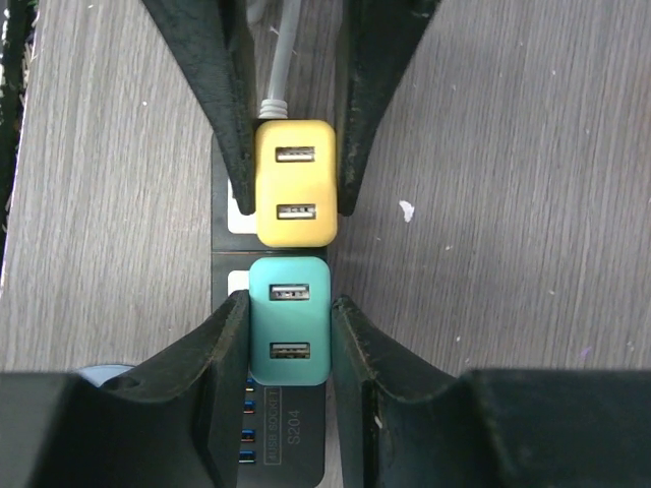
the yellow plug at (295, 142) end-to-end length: 0.04 metres
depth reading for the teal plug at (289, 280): 0.14 metres
